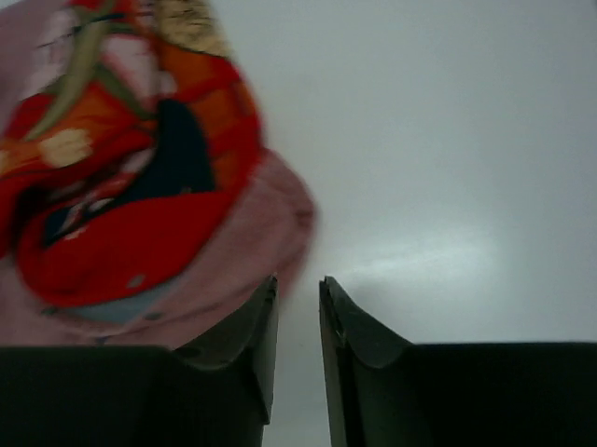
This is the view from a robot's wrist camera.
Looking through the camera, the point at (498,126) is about 0.310 m away.
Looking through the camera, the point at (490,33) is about 0.325 m away.
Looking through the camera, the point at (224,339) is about 0.085 m away.
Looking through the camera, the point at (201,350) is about 0.077 m away.
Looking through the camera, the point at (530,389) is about 0.033 m away.
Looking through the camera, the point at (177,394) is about 0.047 m away.
